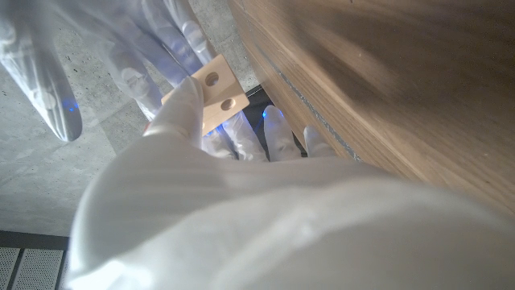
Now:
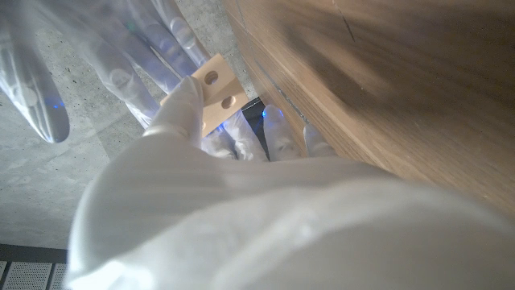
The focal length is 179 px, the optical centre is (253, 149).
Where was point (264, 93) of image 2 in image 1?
[265, 80]
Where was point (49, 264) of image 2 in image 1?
[60, 251]
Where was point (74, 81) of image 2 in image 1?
[75, 70]
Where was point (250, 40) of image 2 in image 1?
[249, 22]
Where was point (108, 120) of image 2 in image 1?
[110, 109]
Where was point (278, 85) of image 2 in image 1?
[278, 68]
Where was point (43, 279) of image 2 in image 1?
[56, 265]
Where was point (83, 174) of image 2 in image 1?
[88, 164]
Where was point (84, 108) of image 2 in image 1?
[86, 97]
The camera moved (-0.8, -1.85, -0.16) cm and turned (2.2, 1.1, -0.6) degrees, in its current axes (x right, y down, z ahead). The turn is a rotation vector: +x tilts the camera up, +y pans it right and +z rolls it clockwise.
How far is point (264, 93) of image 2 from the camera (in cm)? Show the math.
In image 1: (265, 80)
Lens distortion: small, but non-square pixels can throw off triangulation
Depth ≈ 65.0 cm
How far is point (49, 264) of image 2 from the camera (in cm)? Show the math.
In image 1: (60, 251)
Lens distortion: small, but non-square pixels can throw off triangulation
Depth ≈ 108.0 cm
